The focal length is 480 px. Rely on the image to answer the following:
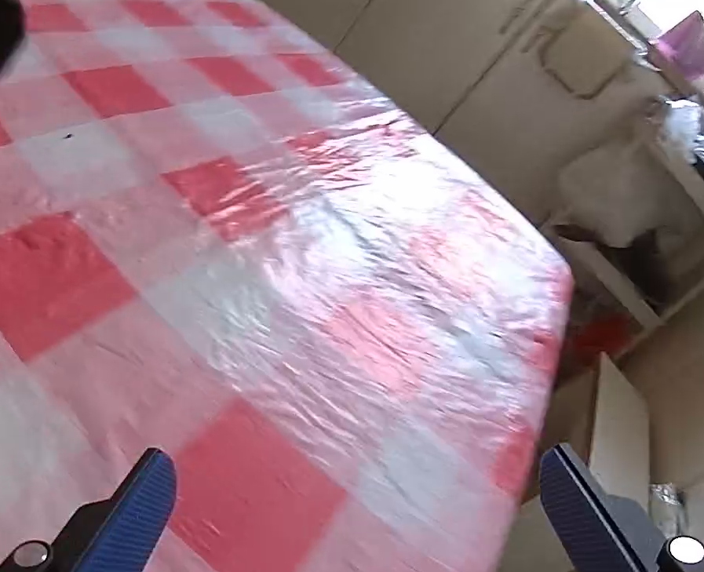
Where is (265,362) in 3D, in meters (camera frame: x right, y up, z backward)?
(-0.033, -0.029, -0.183)

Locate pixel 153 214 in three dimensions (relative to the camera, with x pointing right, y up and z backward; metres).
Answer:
(-0.088, 0.033, -0.201)

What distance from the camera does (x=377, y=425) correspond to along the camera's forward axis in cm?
19.2

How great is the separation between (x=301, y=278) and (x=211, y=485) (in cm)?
11.4

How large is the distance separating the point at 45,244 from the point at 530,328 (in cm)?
29.7

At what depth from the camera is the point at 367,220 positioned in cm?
29.9

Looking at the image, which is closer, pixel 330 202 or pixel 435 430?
pixel 435 430

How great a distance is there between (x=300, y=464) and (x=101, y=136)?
0.185 m

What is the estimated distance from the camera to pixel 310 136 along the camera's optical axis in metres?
0.334

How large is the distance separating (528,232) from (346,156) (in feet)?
0.670

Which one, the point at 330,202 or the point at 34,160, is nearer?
the point at 34,160

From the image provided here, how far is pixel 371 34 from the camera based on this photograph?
117.0 cm

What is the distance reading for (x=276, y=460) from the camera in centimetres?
15.6

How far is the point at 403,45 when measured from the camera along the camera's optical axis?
114.9 centimetres

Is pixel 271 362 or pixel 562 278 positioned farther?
pixel 562 278

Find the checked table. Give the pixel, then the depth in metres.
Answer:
[169,298], 0.178 metres

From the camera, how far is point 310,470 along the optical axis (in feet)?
0.525

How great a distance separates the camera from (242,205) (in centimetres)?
24.0
